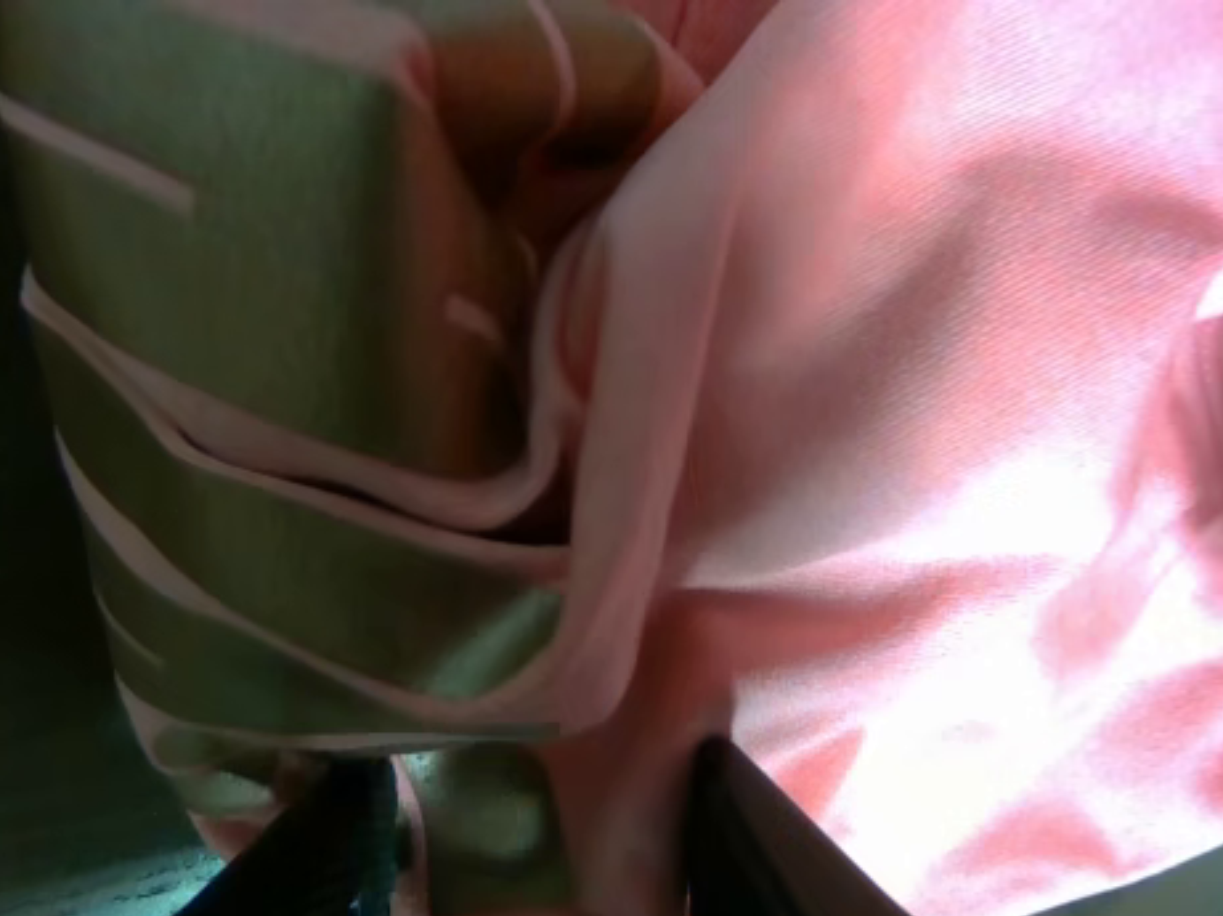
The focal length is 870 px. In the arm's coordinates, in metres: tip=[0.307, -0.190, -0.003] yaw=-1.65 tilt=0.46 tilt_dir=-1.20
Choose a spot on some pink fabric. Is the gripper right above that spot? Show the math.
Pink fabric: at (956, 280)
Spot straight below the gripper: (516, 784)
Offset right in the image ~ 0.047 m
Offset up in the image ~ 0.055 m
Image right, in the arm's axes = (cos(yaw), sin(yaw)) = (cos(-1.65), sin(-1.65)) = (-0.079, -0.997)
Image up, in the arm's axes = (-sin(yaw), cos(yaw)) = (0.997, -0.079)
Move = offset right * image right + offset up * image up = 0.047 * (-0.079, -0.997) + 0.055 * (0.997, -0.079) = (0.051, -0.051) m
Goal = tip + move = (0.307, -0.190) + (0.051, -0.051) = (0.358, -0.241) m
Length of the move = sqrt(0.051**2 + (-0.051)**2) = 0.072 m
Lined up (within 0.02 m)? 0.072 >= 0.02, so no
